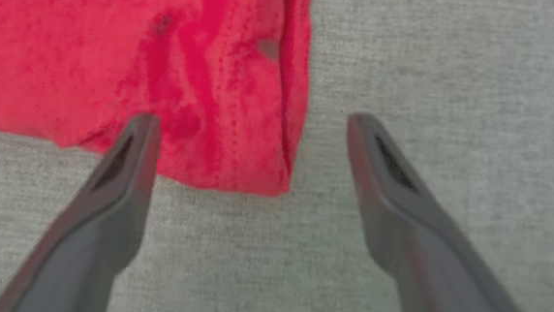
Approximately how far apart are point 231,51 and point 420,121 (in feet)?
0.20

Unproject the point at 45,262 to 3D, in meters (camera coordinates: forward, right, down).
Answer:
(0.070, -0.035, 0.016)

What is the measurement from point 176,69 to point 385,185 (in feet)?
0.23

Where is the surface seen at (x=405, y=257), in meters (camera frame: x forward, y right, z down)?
(0.081, 0.021, 0.016)

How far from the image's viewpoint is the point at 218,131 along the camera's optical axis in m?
0.13

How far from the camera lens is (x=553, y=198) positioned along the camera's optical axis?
0.487ft

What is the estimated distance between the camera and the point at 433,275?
7.5 centimetres

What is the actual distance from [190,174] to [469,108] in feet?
0.28

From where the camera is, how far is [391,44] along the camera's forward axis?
0.14 meters

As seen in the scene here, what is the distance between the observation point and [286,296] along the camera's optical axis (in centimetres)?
14.5

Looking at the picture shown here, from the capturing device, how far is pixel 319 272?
145mm

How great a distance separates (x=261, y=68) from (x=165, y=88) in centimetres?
2.8

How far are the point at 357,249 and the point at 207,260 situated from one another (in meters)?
0.04

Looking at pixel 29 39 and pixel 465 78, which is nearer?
pixel 29 39

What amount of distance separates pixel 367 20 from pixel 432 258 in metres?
0.09

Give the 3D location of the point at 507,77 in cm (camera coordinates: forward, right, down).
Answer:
(14.8, 7.1, -2.5)

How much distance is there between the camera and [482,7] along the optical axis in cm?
14.7

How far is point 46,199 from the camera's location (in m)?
0.14

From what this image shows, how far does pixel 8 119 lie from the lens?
130mm
